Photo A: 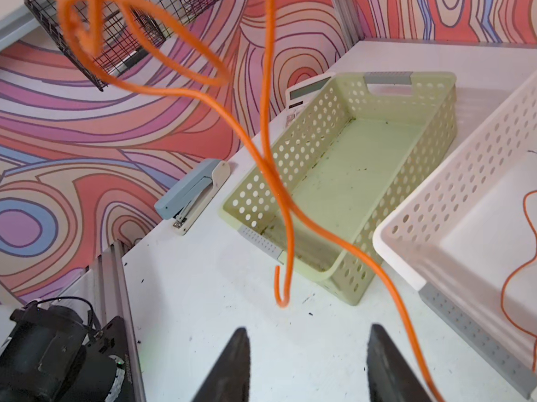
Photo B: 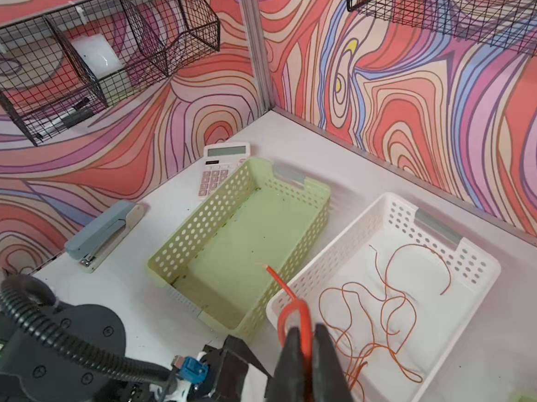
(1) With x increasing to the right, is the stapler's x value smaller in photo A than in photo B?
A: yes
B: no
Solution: B
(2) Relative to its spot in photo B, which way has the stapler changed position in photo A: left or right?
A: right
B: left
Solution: A
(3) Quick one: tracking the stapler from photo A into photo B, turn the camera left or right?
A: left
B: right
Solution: A
